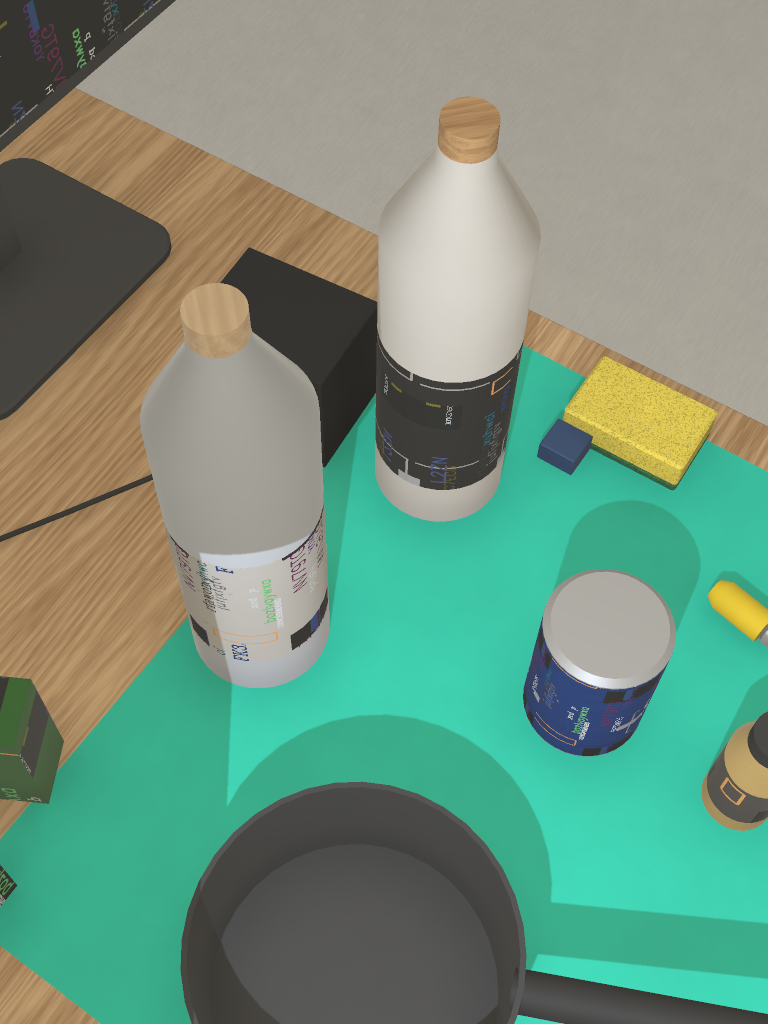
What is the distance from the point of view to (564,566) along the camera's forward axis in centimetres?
85.7

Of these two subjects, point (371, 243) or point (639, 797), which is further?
point (371, 243)

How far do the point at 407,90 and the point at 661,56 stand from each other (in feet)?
1.654

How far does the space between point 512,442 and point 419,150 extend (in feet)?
5.142

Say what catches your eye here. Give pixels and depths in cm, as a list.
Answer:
- sponge [640,422]: 88.3 cm

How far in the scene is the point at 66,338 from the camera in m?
0.938

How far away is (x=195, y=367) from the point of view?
22.87 inches

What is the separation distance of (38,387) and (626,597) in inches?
17.91

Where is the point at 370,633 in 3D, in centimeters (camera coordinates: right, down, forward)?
(-0.9, 7.8, 82.9)

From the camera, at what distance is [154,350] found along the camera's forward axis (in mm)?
947

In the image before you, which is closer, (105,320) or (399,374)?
(399,374)

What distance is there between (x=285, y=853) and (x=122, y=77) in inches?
80.18

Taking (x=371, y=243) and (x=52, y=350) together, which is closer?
(x=52, y=350)

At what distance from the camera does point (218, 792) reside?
77.2cm

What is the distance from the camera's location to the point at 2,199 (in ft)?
3.057

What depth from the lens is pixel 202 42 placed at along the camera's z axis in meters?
2.497

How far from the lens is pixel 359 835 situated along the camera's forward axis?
2.429 feet

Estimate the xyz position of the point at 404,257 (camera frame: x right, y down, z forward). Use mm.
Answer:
(11, -134, 678)
